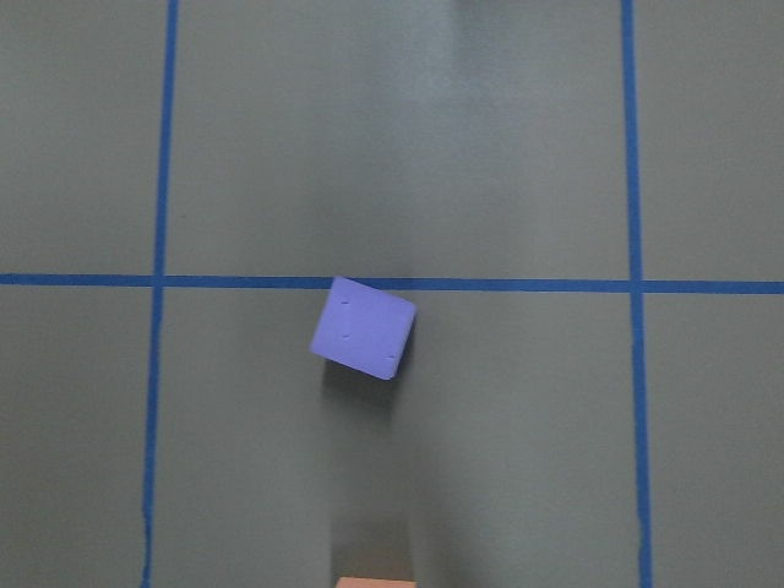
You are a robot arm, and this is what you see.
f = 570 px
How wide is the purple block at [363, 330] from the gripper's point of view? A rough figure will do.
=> ~6 centimeters
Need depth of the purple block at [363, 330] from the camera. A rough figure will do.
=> ~41 centimeters
